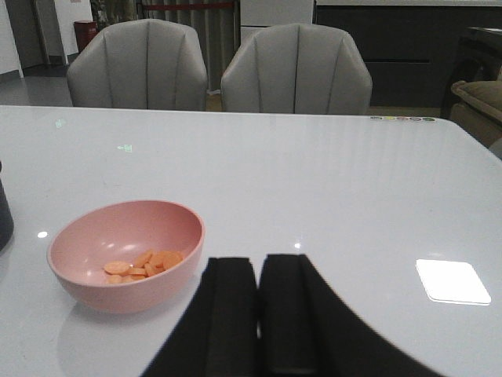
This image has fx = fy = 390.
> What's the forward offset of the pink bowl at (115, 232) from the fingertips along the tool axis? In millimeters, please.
258 millimeters
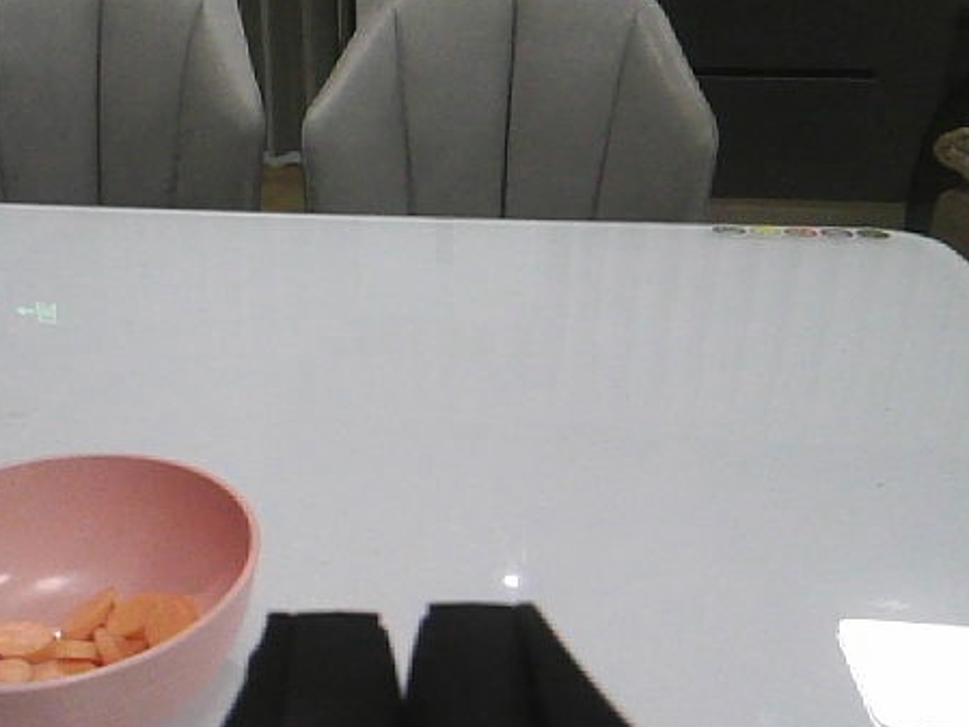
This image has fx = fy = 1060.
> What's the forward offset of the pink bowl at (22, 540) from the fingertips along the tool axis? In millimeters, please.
261 millimeters
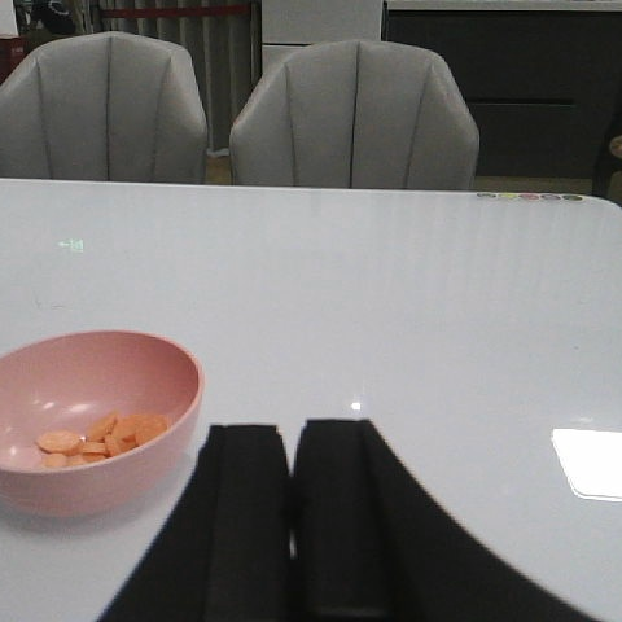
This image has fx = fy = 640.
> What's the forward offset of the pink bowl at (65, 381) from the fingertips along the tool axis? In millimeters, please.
261 millimeters
